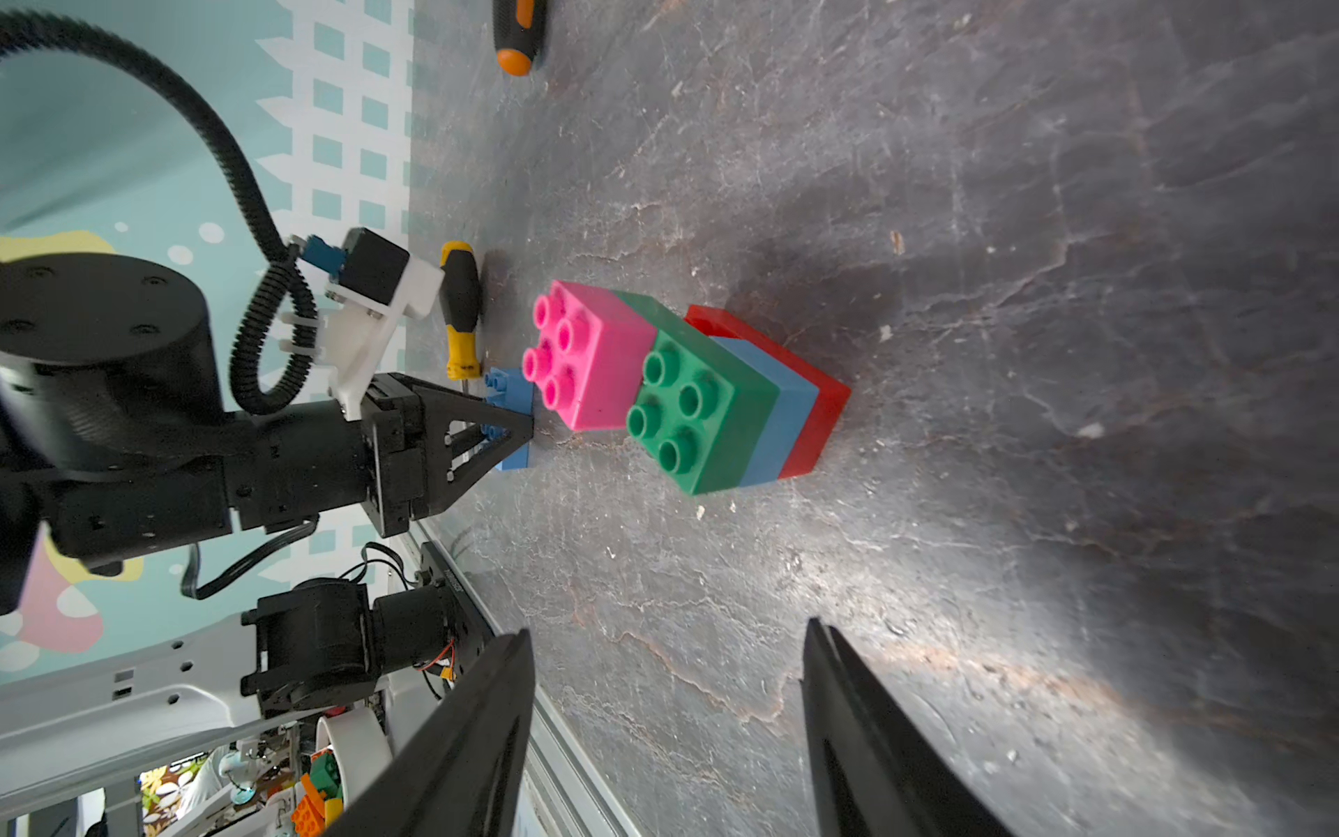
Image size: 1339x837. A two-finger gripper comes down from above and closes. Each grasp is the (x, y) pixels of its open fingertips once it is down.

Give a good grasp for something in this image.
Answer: [[628, 456], [686, 287]]

